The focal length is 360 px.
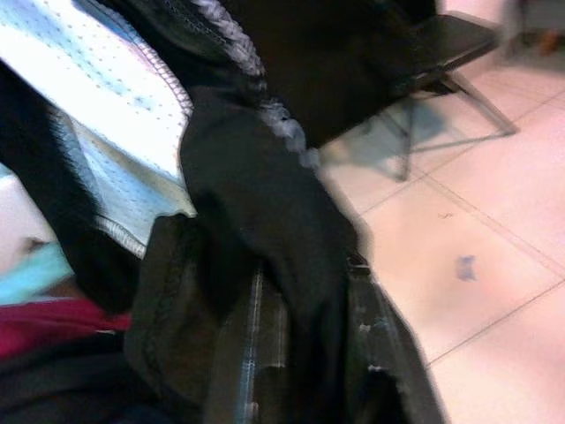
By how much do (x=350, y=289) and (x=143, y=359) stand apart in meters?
0.053

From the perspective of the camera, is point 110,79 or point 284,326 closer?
point 284,326

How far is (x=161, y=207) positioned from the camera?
0.490 feet

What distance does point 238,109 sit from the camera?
12.0cm

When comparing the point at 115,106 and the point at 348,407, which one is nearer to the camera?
the point at 348,407

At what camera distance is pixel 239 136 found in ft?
0.357

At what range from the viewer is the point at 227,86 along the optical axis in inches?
5.85

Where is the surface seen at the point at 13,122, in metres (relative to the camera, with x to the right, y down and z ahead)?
(-0.111, -0.036, 0.146)

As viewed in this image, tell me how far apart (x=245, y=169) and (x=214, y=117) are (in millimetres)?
28

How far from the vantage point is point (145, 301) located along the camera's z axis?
3.80 inches

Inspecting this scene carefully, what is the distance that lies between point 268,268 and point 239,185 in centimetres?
2.4

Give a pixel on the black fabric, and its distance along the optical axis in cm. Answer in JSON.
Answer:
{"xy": [266, 222], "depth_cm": 8.6}

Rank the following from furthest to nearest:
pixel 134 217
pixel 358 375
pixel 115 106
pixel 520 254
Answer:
1. pixel 520 254
2. pixel 134 217
3. pixel 115 106
4. pixel 358 375

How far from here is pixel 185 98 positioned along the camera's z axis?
11.9cm

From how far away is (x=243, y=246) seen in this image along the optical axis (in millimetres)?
87

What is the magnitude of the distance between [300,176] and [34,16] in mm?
101

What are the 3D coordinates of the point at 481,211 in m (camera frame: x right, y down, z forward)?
(0.590, 0.004, 1.083)

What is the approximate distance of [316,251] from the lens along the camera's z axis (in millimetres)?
80
